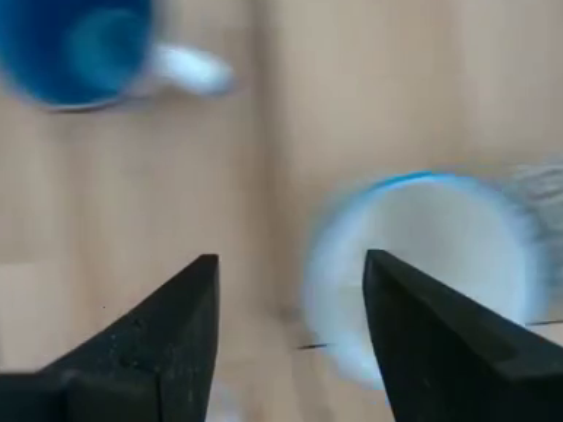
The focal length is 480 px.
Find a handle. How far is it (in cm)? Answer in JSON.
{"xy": [194, 70], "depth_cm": 24.0}
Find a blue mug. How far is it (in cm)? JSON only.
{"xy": [72, 13], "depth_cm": 23.5}
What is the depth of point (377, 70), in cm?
29.7
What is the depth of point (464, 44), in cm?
29.1
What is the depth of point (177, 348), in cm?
6.5
